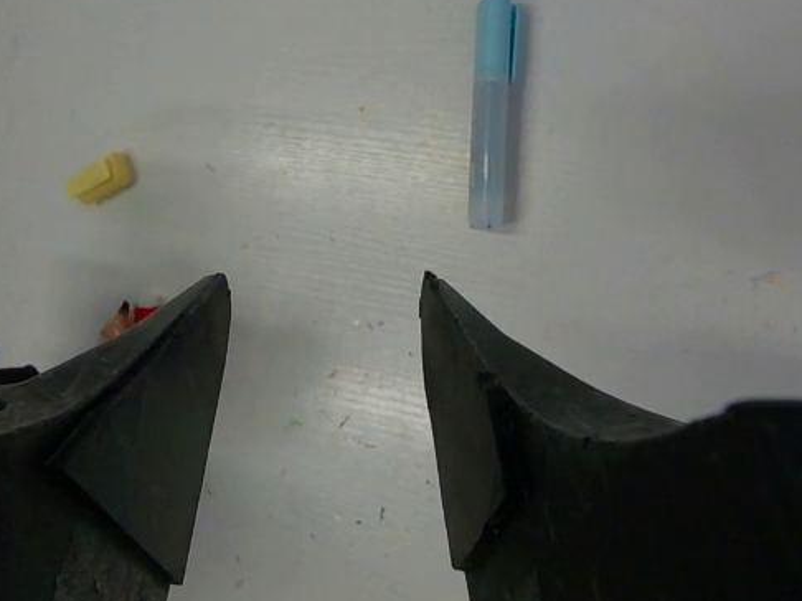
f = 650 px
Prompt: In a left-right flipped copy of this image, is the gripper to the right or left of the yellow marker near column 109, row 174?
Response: Left

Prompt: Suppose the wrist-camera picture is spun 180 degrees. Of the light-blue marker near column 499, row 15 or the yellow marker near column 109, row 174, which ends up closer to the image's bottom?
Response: The light-blue marker

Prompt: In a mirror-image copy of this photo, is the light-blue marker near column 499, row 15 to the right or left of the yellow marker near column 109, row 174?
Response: Left

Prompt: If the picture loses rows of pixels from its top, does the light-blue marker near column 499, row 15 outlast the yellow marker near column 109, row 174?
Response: No

